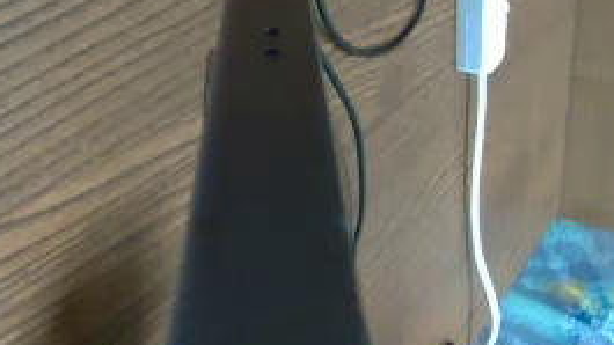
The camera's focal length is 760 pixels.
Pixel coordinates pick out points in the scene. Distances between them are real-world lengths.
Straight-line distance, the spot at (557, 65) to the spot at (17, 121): 77.6 cm.
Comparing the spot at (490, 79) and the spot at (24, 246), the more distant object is the spot at (490, 79).
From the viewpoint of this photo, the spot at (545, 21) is 84.5 cm away.
